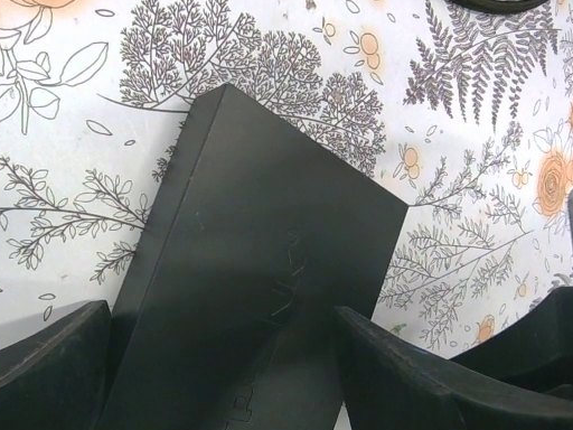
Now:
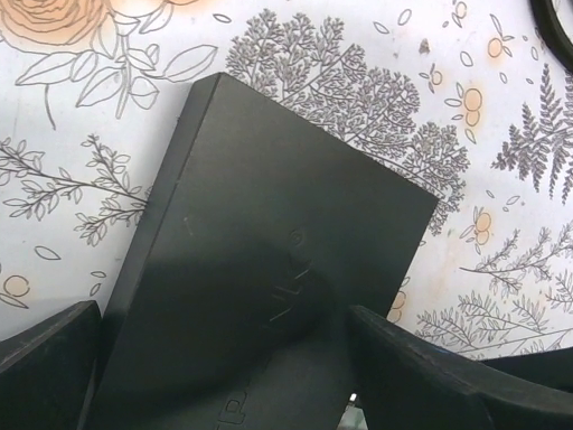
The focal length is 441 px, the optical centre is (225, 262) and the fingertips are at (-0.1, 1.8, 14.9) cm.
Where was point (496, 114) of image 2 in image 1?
[394, 52]
